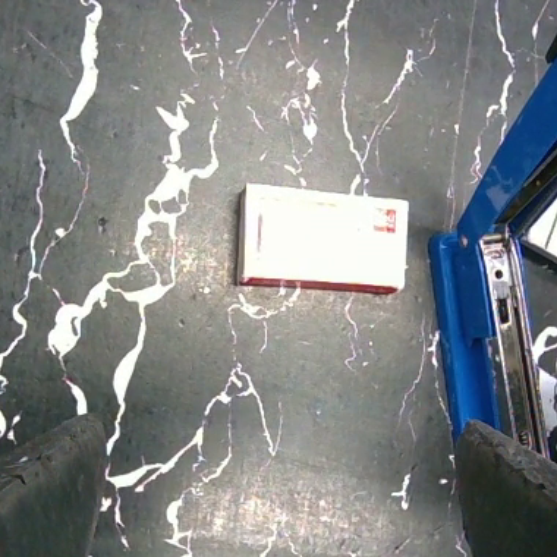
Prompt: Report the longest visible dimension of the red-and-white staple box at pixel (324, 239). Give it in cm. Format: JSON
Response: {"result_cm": 6.9}

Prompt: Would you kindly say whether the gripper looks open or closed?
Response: The gripper looks open, with its two dark fingers spread wide apart.

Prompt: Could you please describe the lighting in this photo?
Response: Bright, with some overexposed white areas.

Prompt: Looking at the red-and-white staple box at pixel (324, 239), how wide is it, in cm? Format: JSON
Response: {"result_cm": 3.9}

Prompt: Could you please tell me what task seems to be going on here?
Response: Possibly reaching to pick up a small box.

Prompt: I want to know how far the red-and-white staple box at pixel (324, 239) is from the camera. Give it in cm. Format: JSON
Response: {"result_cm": 25.6}

